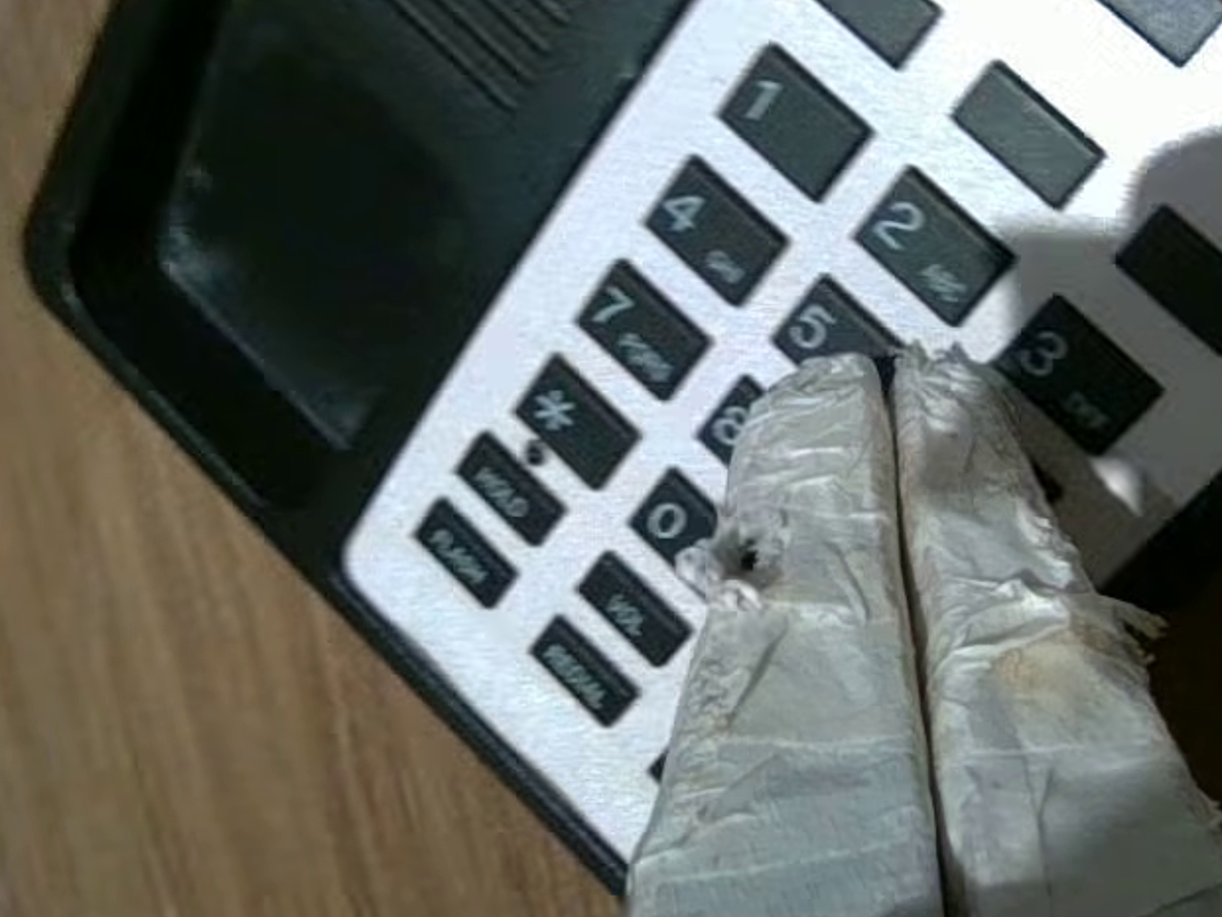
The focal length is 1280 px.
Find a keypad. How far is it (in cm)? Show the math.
Pixel: (1061, 363)
Endpoints: (1025, 329), (1129, 425)
Size in the image = √((1129 - 1025)² + (425 - 329)²) = 142 px
True size ≈ 1.5 cm
Depth = focal length · true size / size in the image = 1280 · 1.5 / 142 = 13.5 cm
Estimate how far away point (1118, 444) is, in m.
0.134
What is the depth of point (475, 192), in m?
0.157
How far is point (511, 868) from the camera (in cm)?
20.6
